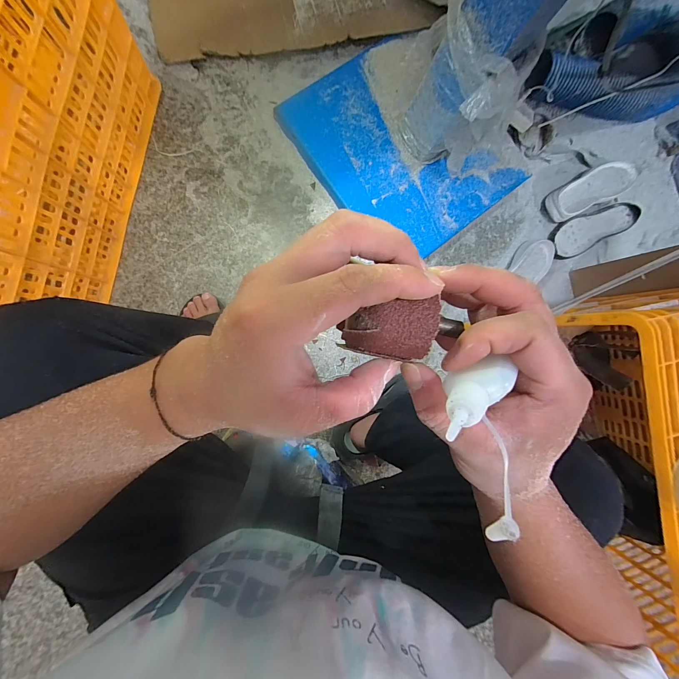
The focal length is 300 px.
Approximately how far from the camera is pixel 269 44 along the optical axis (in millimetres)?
734

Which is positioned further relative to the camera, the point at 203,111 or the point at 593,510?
the point at 203,111

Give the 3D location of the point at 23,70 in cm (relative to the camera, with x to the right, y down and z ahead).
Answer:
(-42.1, -35.9, 40.7)

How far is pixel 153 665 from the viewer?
0.546ft

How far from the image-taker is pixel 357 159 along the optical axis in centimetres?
74.9

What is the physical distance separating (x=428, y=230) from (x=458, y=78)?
306mm

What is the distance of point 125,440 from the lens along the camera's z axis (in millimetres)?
168

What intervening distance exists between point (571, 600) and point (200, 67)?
1096mm

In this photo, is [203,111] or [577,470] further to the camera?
[203,111]

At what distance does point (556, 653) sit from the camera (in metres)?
0.212

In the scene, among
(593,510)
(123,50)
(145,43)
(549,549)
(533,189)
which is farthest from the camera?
(533,189)

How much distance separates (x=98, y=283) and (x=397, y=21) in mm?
971

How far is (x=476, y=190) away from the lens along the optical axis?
0.805 metres

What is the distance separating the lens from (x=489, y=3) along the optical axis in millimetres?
449

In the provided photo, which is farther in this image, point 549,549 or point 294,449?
point 294,449

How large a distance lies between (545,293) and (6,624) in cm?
157.1

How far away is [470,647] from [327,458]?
1.373 feet

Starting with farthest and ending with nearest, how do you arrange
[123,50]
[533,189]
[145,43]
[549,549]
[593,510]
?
[533,189] > [145,43] > [123,50] > [593,510] > [549,549]

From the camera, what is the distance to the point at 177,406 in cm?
16.3

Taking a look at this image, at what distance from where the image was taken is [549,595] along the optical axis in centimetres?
23.3

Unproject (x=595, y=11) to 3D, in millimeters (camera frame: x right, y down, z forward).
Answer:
(690, -885, 821)

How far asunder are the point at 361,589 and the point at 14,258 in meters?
0.630

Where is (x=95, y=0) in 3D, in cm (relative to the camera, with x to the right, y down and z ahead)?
(-39.0, -54.3, 48.7)
